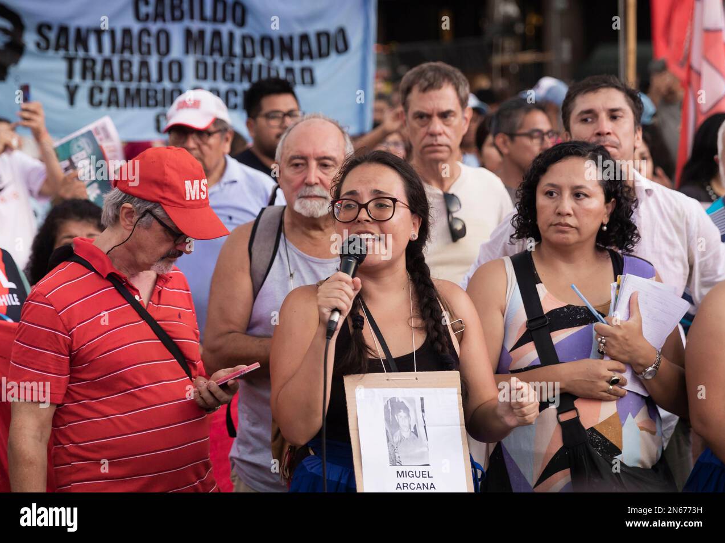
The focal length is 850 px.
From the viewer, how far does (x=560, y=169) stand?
3.13 meters

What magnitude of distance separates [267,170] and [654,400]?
128 inches

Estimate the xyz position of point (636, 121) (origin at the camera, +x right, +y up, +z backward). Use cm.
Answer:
(129, 71, -401)

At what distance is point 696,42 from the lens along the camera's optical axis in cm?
578

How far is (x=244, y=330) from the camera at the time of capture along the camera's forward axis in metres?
3.35

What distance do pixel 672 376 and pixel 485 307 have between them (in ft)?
2.23

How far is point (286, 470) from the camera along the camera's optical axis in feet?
9.03

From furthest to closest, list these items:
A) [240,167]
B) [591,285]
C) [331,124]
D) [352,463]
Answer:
[240,167], [331,124], [591,285], [352,463]

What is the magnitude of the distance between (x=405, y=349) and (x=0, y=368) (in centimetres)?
135

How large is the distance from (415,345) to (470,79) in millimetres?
15983

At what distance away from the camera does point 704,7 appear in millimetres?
5672

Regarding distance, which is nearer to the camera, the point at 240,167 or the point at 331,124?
the point at 331,124

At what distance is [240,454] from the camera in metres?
3.45

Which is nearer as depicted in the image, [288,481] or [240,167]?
[288,481]

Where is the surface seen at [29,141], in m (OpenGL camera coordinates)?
(-2.45, 0.96, -6.25)

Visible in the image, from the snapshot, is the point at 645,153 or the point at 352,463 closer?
the point at 352,463

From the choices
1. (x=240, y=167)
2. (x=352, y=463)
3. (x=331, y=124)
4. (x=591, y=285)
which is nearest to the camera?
(x=352, y=463)

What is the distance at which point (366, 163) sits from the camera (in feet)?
8.84

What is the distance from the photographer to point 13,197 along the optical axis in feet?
16.9

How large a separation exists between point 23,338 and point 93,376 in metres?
0.24

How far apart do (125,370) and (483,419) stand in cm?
112

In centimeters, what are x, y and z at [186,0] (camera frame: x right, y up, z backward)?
(-128, 197, -619)

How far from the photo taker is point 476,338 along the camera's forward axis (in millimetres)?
2690
